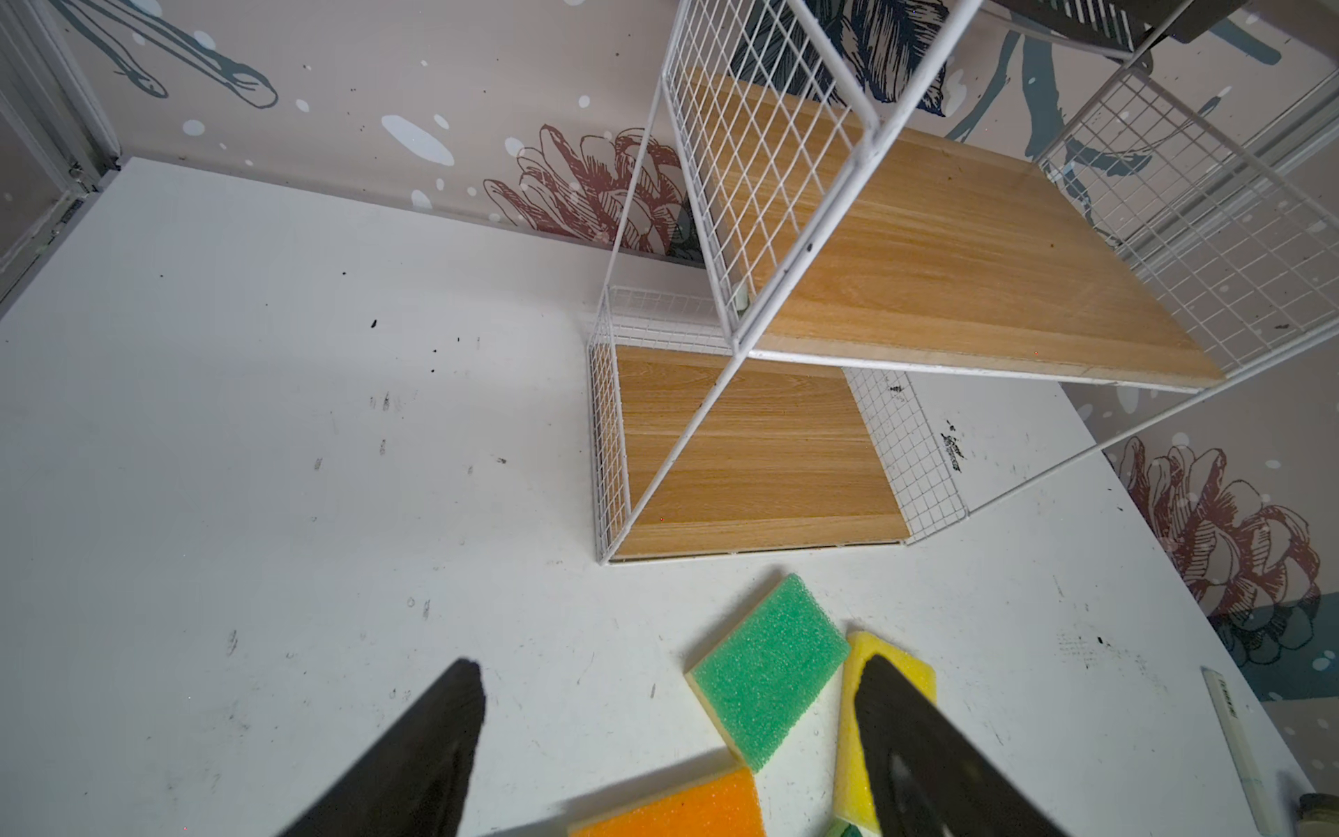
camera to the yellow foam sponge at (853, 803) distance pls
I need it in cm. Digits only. 31.3
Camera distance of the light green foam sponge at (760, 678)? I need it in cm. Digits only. 33.2
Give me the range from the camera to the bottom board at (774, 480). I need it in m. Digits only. 0.430
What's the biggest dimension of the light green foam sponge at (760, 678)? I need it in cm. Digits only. 11.6
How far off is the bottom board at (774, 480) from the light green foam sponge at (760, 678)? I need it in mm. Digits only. 155
